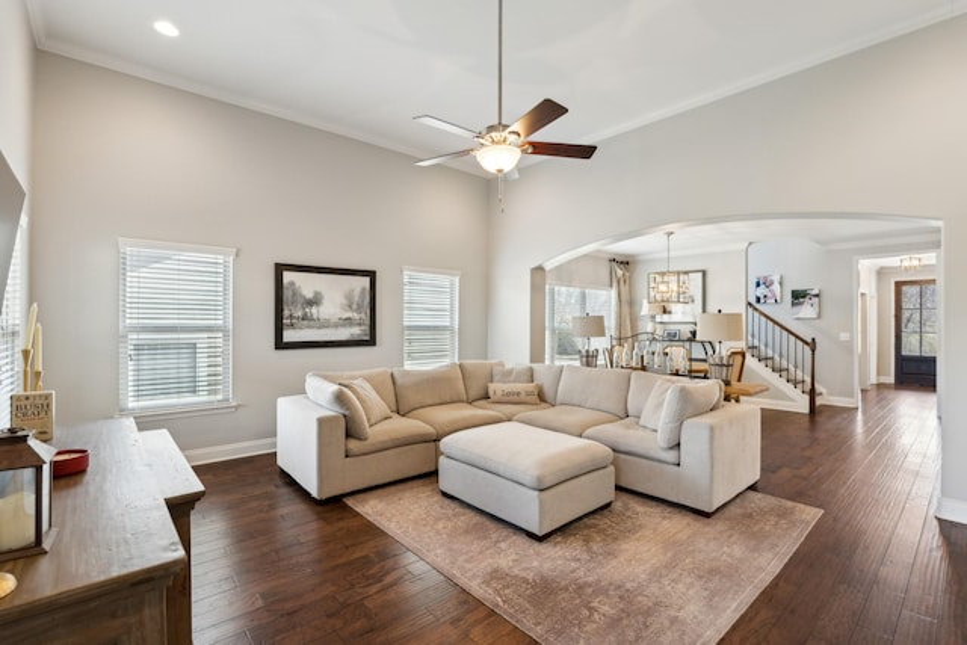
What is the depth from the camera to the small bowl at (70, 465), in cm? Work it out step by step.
Edges: (51, 463), (89, 463)
Real size across the view ≈ 13.0 cm
Size in pixels = 89 - 51 = 38 px
Focal length ≈ 470 px
Distance = focal length * real size / size in pixels = 470 * 13.0 / 38 = 160.8 cm
